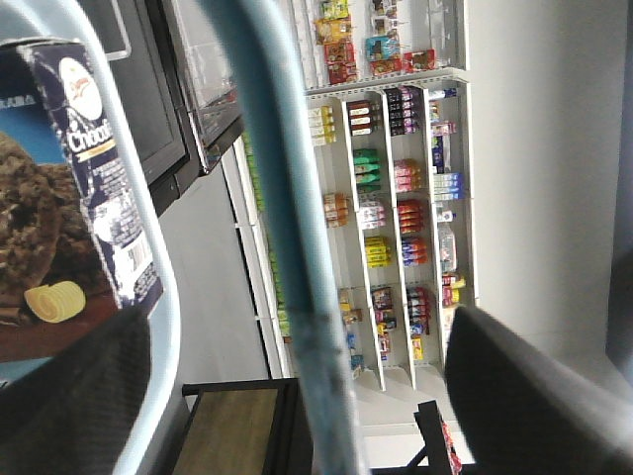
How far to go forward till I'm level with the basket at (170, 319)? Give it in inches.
5.3 in
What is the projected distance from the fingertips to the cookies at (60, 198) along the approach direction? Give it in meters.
0.081 m
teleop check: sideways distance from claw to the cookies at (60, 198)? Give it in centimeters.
9.3 cm to the left
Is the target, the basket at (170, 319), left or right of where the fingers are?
left
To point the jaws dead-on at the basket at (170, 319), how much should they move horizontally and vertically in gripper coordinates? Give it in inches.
2.9 in to the left, then 3.3 in down
